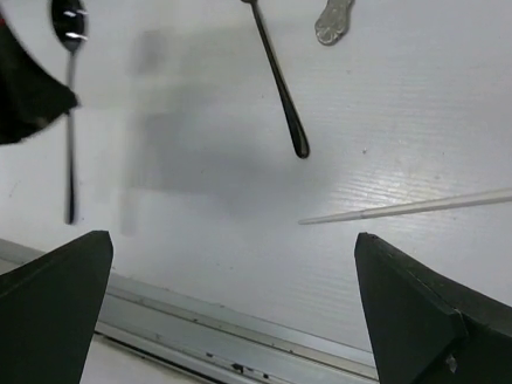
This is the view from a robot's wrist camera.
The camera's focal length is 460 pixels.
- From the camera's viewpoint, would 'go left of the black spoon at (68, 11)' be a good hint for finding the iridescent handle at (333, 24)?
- No.
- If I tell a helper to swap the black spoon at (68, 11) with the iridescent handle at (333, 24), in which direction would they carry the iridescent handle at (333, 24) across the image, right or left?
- Left.
